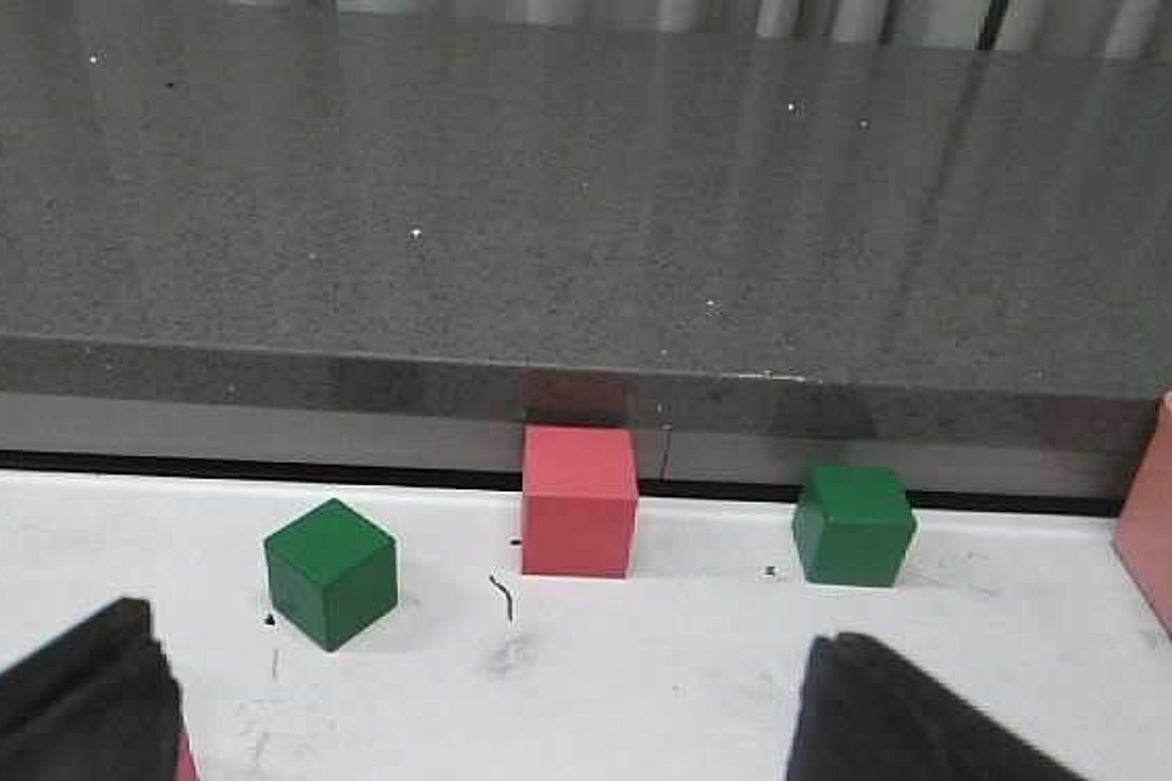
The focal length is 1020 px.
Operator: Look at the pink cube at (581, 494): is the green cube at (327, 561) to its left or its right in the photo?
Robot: Left
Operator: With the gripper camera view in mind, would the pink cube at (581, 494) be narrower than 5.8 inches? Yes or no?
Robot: Yes
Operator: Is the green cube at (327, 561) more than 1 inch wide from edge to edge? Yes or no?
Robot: Yes
